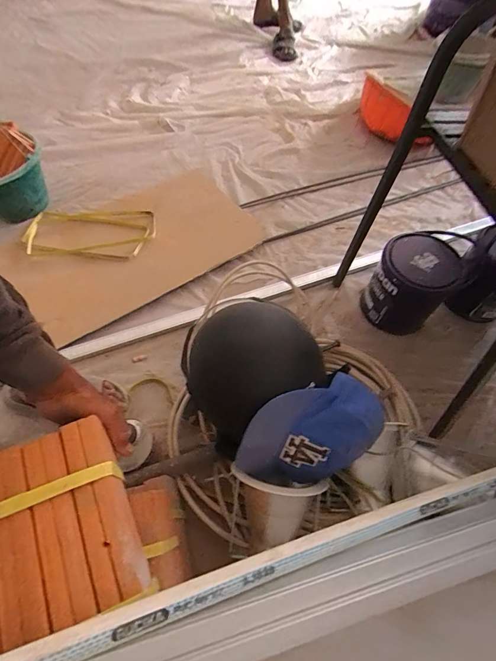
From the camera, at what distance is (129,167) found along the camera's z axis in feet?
3.786

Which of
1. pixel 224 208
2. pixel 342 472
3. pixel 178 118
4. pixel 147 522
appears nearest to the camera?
pixel 147 522

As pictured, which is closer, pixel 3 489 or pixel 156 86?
pixel 3 489

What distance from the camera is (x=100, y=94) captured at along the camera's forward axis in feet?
4.476

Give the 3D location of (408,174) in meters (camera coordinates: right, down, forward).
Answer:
(0.562, -0.549, 1.181)

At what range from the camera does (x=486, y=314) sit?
0.871m

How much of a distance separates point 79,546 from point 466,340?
3.013ft

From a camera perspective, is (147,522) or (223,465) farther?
(223,465)

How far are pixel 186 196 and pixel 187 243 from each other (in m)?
0.207

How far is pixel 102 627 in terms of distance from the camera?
0.841 feet

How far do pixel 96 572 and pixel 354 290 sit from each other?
825 millimetres

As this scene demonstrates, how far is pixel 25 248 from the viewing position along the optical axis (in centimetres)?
95.1

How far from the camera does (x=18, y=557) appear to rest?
31.4 centimetres

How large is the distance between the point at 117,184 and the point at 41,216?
25.5 centimetres

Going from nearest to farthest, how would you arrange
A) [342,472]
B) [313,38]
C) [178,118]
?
[342,472], [178,118], [313,38]

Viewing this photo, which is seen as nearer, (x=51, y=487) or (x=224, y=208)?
(x=51, y=487)

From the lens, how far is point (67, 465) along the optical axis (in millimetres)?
355

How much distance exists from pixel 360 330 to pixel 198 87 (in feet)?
3.977

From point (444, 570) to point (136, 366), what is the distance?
0.687m

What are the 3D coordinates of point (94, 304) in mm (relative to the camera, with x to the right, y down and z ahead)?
(-402, -69, 884)

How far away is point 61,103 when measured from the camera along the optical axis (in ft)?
4.233

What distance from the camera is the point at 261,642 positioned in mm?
273

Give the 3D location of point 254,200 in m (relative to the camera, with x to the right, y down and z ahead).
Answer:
(0.022, -0.431, 1.110)
